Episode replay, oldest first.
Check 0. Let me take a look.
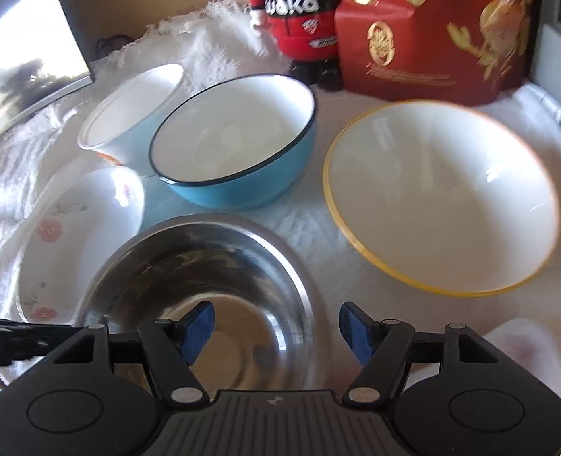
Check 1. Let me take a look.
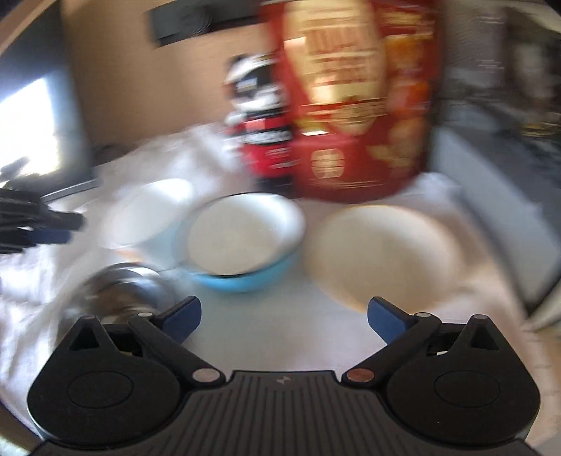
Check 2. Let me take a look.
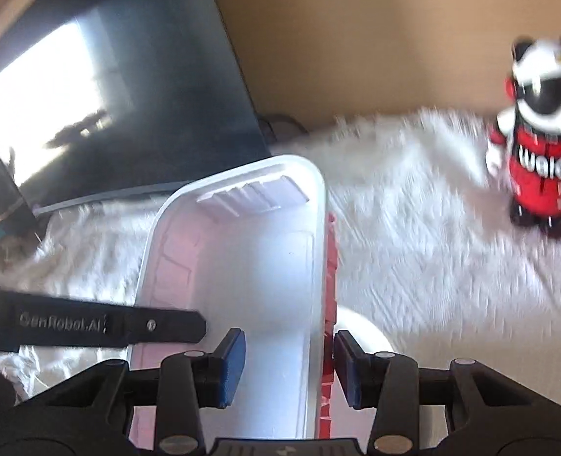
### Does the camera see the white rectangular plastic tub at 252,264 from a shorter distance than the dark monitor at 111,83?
yes

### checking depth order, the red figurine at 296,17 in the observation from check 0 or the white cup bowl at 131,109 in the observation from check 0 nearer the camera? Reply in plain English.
I'd say the red figurine.

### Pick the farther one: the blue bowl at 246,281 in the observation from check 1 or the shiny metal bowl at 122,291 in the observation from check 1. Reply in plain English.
The shiny metal bowl is the more distant one.

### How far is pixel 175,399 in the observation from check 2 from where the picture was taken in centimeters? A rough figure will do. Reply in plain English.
7 cm, roughly.

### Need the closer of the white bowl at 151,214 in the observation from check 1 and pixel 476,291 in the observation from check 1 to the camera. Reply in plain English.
It looks like pixel 476,291 in the observation from check 1 is nearer.

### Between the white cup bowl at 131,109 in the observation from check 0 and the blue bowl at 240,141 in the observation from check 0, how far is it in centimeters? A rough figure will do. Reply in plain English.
Around 18 cm, point to point.

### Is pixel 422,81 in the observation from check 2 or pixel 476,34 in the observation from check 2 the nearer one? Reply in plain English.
Pixel 476,34 in the observation from check 2, by the look of it.

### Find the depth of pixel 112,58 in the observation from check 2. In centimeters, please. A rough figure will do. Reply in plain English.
It's 44 cm away.

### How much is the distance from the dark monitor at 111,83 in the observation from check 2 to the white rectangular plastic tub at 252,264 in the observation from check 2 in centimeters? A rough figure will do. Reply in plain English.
Just about 43 cm.

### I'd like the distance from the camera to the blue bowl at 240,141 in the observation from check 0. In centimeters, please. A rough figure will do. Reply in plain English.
I'd say 27 cm.

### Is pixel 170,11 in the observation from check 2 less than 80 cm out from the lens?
yes

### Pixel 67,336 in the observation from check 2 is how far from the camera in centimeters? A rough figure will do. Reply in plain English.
Looks like 14 cm.

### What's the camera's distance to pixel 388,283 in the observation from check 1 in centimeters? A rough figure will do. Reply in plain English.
Around 30 cm.

